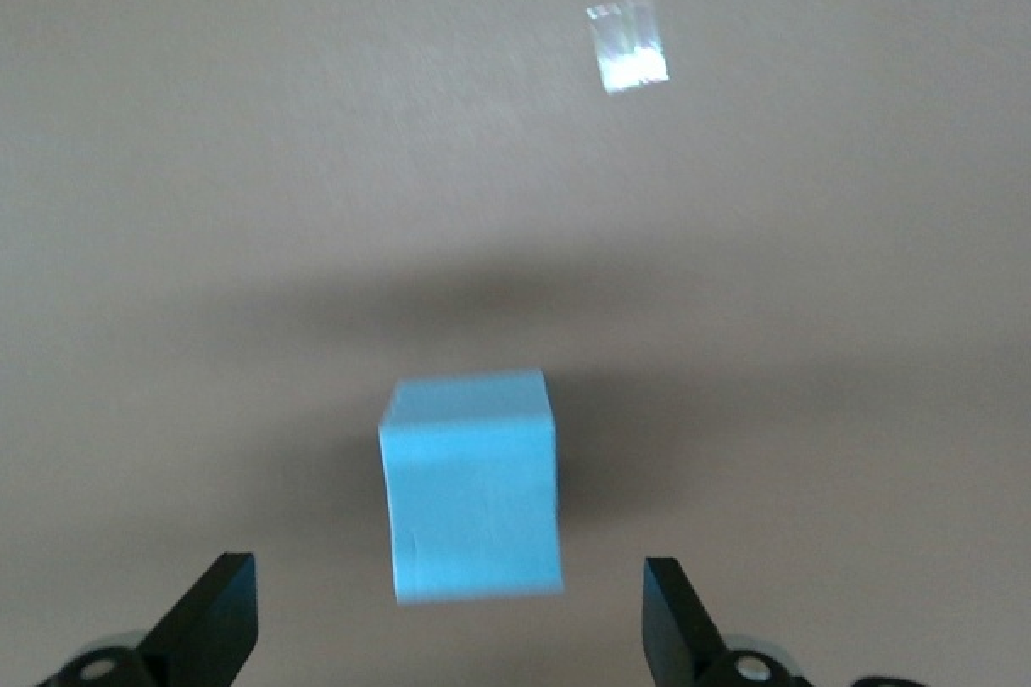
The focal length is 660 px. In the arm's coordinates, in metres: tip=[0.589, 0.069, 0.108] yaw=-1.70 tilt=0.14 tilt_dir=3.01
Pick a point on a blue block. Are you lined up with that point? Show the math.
Blue block: pixel (467, 441)
Going straight down, the gripper lands at: (460, 491)
Error right in the image ~ 0.002 m
Error up in the image ~ 0.015 m
Image right, in the arm's axes = (cos(yaw), sin(yaw)) = (cos(-1.70), sin(-1.70)) = (-0.129, -0.992)
Image up, in the arm's axes = (-sin(yaw), cos(yaw)) = (0.992, -0.129)
Move = error right * image right + error up * image up = 0.002 * (-0.129, -0.992) + 0.015 * (0.992, -0.129) = (0.015, -0.004) m
Target = tip + move = (0.589, 0.069) + (0.015, -0.004) = (0.604, 0.065) m
Distance to move = sqrt(0.015**2 + (-0.004)**2) = 0.016 m
Lined up (within 0.02 m)? 0.016 < 0.02, so yes
